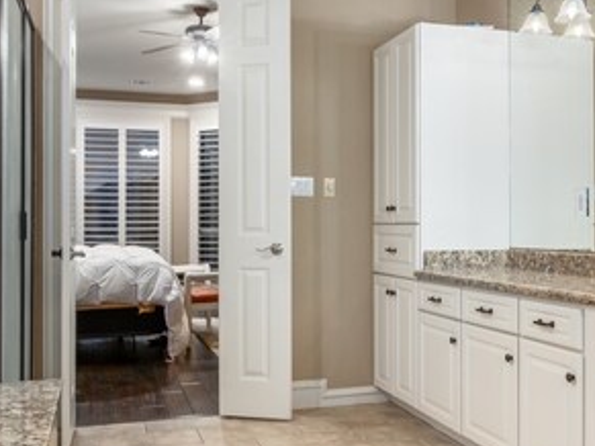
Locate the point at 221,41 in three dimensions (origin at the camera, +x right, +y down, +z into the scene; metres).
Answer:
(-0.39, -0.96, 3.72)

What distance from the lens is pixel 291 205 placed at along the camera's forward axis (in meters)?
3.81

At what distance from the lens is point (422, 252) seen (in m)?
3.54

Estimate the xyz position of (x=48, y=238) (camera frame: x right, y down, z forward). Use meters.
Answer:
(-1.22, 0.07, 3.50)

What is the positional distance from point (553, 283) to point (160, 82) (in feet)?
21.7

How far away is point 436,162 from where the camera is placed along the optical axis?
11.7ft

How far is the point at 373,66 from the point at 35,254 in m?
2.11

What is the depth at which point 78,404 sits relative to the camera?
4.15 metres

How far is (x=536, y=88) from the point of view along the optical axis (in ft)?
11.5

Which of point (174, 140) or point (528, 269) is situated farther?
point (174, 140)

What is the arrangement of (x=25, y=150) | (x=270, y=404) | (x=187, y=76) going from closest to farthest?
1. (x=25, y=150)
2. (x=270, y=404)
3. (x=187, y=76)

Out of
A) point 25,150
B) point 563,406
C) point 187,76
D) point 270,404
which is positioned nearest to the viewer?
point 563,406

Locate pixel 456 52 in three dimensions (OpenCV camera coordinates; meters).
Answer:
(0.83, -0.89, 3.58)

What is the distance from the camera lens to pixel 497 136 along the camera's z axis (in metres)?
3.65

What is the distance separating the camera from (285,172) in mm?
3698

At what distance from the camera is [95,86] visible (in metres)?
8.69

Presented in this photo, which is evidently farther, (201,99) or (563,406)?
(201,99)

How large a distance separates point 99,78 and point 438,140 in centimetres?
580

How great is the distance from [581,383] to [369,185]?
1.97 meters

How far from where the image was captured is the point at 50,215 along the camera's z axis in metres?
3.50

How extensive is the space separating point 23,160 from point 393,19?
226cm

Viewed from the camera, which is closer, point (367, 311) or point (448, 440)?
point (448, 440)

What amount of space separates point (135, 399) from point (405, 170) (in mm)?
2094
